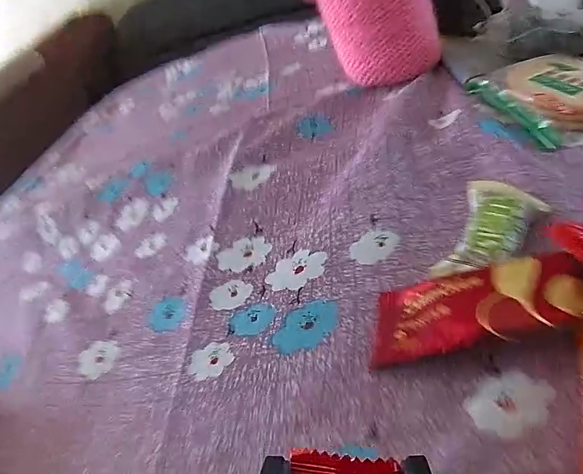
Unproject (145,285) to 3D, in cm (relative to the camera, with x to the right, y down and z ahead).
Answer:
(-7.6, 2.3, 23.7)

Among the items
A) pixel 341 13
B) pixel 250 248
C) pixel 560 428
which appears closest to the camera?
pixel 560 428

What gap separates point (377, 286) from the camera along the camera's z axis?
0.178m

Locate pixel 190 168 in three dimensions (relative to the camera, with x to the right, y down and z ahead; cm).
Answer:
(-6.5, -4.6, 30.2)

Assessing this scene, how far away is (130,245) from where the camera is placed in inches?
10.88

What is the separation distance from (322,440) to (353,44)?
270 millimetres

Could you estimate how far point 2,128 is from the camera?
4.125ft

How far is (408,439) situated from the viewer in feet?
0.419

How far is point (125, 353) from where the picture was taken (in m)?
0.204

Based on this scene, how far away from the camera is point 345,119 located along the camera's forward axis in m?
0.295

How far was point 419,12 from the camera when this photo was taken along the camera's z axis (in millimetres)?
294

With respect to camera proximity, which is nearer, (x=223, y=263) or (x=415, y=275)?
(x=415, y=275)

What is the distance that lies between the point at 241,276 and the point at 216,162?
10.7cm

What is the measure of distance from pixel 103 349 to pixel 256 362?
8.9 cm

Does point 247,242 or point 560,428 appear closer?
point 560,428

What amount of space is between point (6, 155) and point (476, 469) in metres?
1.534

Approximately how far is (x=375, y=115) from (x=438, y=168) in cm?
8.4

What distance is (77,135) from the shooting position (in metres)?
0.561

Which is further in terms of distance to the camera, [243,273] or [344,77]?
[344,77]

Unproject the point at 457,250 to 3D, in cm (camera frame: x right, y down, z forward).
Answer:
(6.0, 0.3, 16.5)

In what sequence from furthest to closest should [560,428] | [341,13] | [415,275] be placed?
[341,13]
[415,275]
[560,428]

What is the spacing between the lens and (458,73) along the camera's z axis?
11.73 inches

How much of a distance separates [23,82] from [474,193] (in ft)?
5.145
